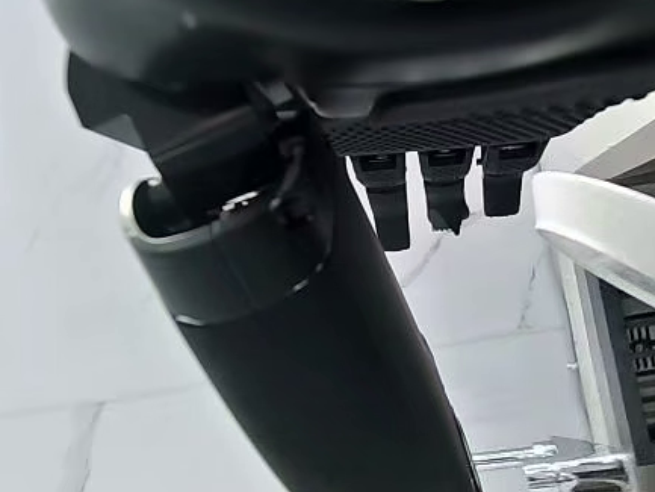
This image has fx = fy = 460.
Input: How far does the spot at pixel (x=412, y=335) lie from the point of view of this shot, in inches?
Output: About 2.5 in.
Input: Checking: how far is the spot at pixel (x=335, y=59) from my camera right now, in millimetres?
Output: Estimated at 49 mm.
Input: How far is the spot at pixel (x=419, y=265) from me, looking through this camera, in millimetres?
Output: It's 580 mm away.
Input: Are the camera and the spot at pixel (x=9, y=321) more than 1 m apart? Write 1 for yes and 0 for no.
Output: 0
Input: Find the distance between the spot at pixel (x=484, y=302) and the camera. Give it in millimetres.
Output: Close to 556 mm.
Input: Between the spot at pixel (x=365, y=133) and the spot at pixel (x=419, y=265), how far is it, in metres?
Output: Roughly 0.507 m.
